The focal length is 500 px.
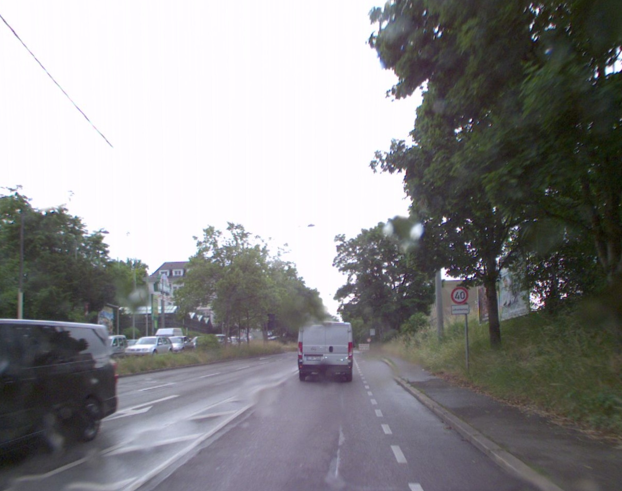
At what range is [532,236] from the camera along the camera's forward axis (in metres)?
17.9

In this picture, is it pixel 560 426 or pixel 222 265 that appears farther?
pixel 222 265

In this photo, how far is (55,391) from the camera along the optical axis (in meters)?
6.57

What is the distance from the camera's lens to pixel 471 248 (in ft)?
70.7

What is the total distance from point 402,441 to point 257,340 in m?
54.3

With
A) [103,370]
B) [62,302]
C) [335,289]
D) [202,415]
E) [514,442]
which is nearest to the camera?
[514,442]

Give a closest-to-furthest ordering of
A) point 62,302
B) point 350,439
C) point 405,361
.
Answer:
point 350,439, point 405,361, point 62,302

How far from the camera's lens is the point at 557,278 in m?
18.2

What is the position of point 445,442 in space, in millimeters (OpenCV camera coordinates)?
(1947, 2834, 7068)

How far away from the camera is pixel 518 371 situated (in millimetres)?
11154

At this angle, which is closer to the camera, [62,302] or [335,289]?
[62,302]

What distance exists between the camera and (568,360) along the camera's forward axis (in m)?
10.1

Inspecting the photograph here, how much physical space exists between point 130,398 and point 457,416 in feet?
26.8

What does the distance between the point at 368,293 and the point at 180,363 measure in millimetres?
33587

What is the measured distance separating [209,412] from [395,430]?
3961 millimetres

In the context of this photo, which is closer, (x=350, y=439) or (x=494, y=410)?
(x=350, y=439)

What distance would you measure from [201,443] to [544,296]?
15.5m

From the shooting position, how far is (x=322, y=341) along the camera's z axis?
17752 millimetres

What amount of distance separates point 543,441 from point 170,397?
9210 millimetres

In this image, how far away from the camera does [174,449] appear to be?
6.33 meters

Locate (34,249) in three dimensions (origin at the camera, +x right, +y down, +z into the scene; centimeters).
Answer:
(-2215, 32, 3962)

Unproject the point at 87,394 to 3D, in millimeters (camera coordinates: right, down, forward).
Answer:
(-3473, 2247, 7337)

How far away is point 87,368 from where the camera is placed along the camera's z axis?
7512 millimetres
